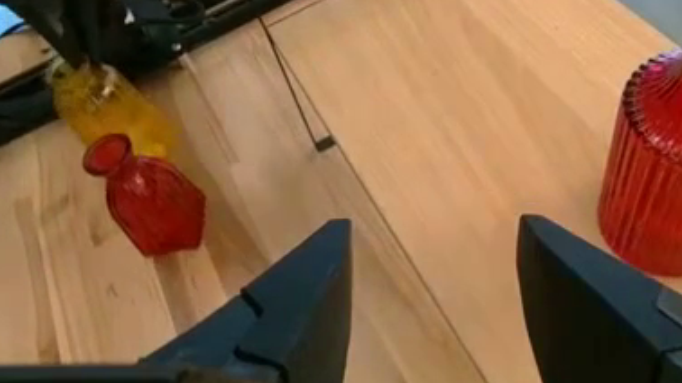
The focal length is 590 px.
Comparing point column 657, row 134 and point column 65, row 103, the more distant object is point column 65, row 103.
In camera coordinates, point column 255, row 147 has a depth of 54.6 cm.
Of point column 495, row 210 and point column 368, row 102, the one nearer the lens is point column 495, row 210.
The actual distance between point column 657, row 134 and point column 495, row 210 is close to 10.4 cm.
